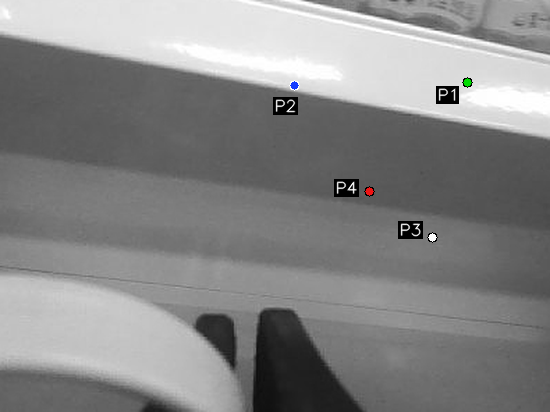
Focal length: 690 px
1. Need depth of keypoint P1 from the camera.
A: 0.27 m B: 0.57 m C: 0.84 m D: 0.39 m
A: 0.27 m
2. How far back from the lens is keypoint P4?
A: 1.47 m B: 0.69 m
B: 0.69 m
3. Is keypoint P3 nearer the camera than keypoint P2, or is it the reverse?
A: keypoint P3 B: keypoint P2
B: keypoint P2
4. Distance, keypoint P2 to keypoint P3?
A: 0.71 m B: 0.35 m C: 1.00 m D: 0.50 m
D: 0.50 m
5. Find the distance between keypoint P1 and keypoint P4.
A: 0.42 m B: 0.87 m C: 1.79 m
A: 0.42 m
